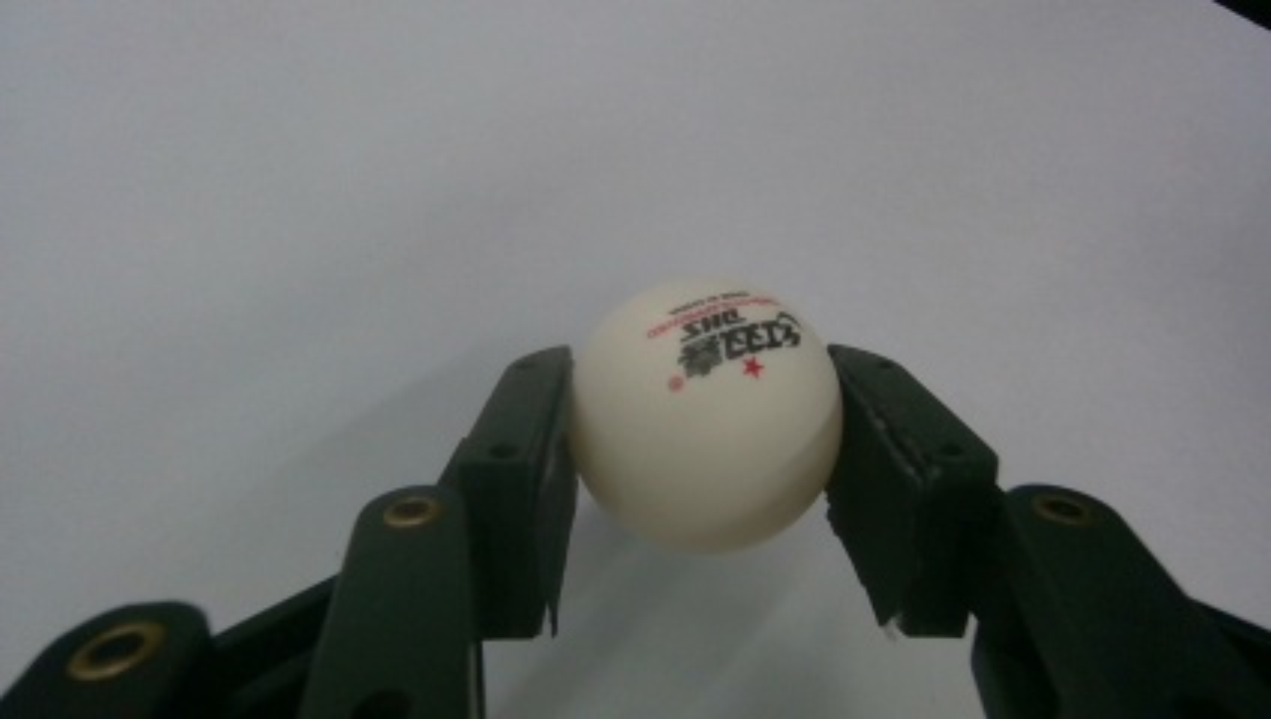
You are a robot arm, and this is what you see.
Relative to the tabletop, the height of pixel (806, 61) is 0.0 cm.
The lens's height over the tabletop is 12.7 cm.
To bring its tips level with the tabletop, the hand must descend 3.1 cm.
